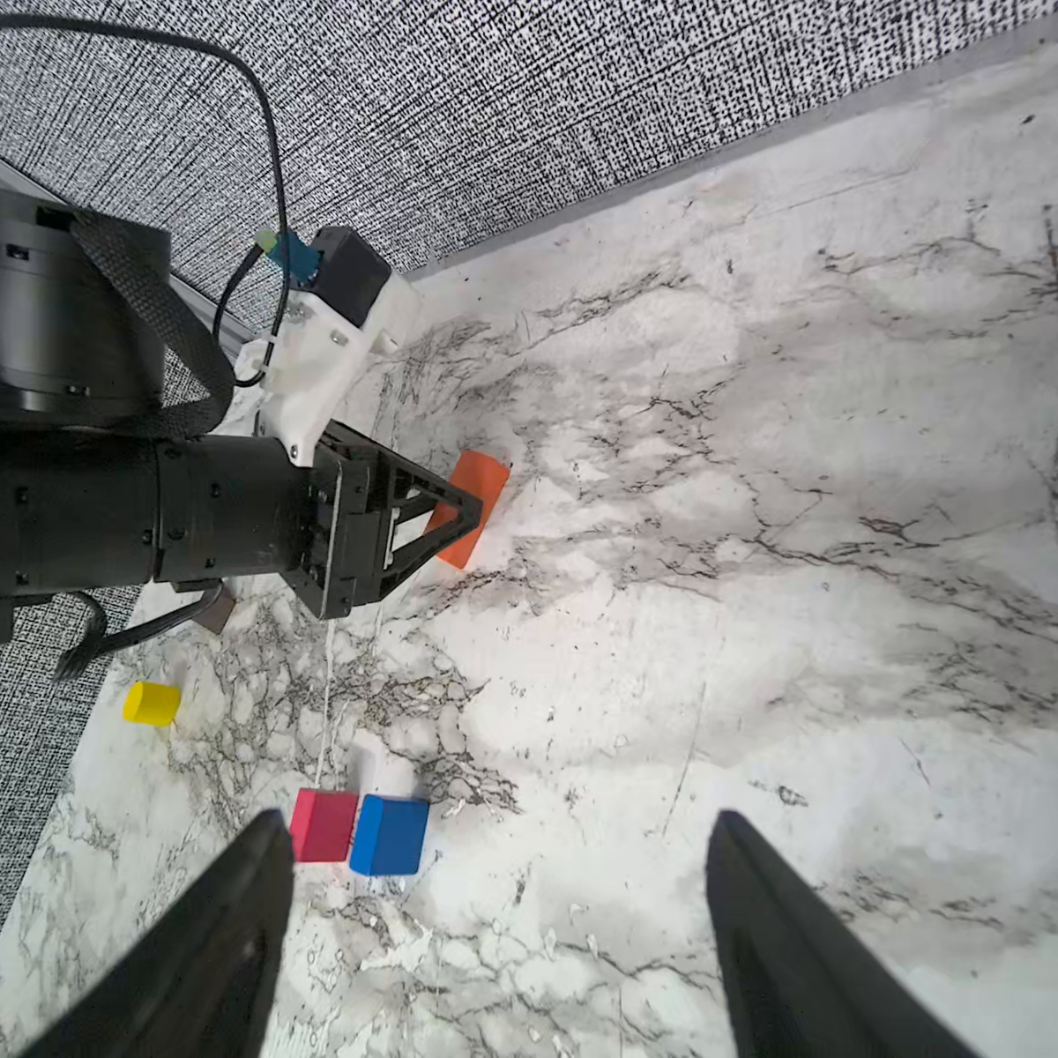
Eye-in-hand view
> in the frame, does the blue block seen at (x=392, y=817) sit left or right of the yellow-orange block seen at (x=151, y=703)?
Right.
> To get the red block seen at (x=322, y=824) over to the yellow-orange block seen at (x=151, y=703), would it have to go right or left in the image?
Left.
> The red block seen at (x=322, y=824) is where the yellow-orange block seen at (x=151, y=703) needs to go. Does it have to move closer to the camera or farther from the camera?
Closer.
